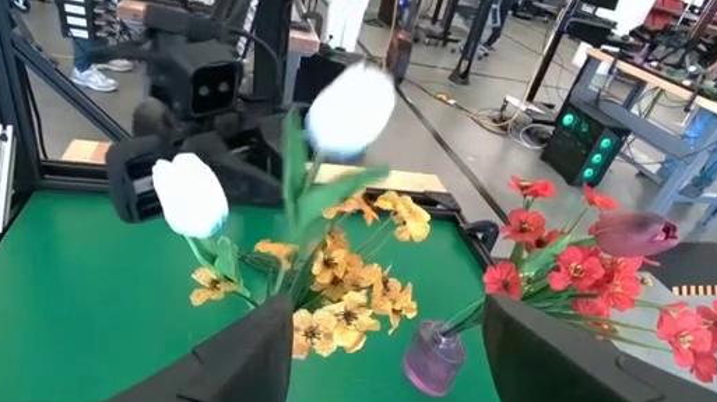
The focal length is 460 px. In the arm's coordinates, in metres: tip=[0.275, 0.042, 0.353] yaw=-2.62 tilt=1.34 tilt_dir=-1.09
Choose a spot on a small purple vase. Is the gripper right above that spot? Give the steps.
Small purple vase: pixel (431, 360)
Where the gripper would land: below the image
Gap right in the image ≈ 0.147 m
Gap up in the image ≈ 0.284 m
Image right, in the arm's axes = (cos(yaw), sin(yaw)) = (cos(-2.62), sin(-2.62)) = (-0.867, -0.498)
Image up, in the arm's axes = (-sin(yaw), cos(yaw)) = (0.498, -0.867)
Move = gap right · image right + gap up · image up = 0.147 · (-0.867, -0.498) + 0.284 · (0.498, -0.867) = (0.014, -0.319) m
Target = tip + move = (0.275, 0.042) + (0.014, -0.319) = (0.289, -0.277) m
Distance to move = √(0.014² + (-0.319)²) = 0.319 m
Lined up (within 0.02 m)? 0.319 ≥ 0.02, so no
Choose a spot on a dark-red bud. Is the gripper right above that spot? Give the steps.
Dark-red bud: pixel (636, 233)
Where the gripper would land: below the image
Gap right in the image ≈ 0.196 m
Gap up in the image ≈ 0.173 m
Image right, in the arm's axes = (cos(yaw), sin(yaw)) = (cos(-2.62), sin(-2.62)) = (-0.867, -0.498)
Image up, in the arm's axes = (-sin(yaw), cos(yaw)) = (0.498, -0.867)
Move = gap right · image right + gap up · image up = 0.196 · (-0.867, -0.498) + 0.173 · (0.498, -0.867) = (-0.084, -0.248) m
Target = tip + move = (0.275, 0.042) + (-0.084, -0.248) = (0.191, -0.206) m
Distance to move = √((-0.084)² + (-0.248)²) = 0.262 m
Lined up (within 0.02 m)? 0.262 ≥ 0.02, so no
